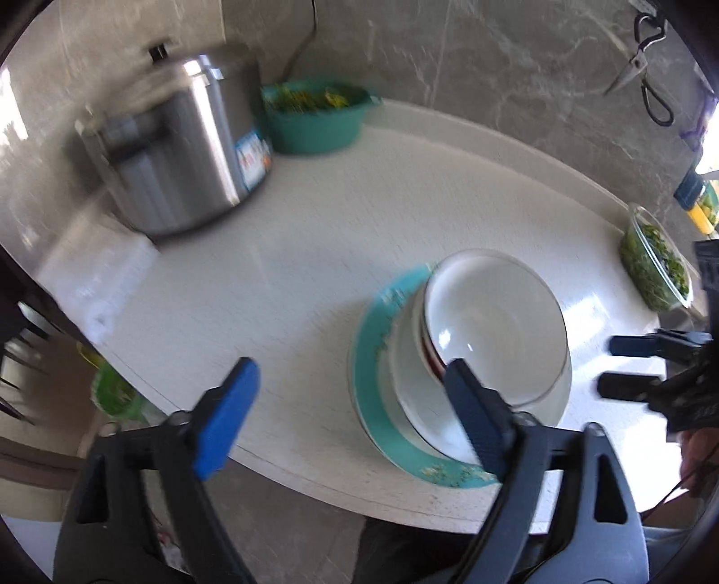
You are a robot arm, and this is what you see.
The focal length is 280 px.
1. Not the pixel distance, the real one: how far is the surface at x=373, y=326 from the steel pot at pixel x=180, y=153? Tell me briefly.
About 29.9 cm apart.
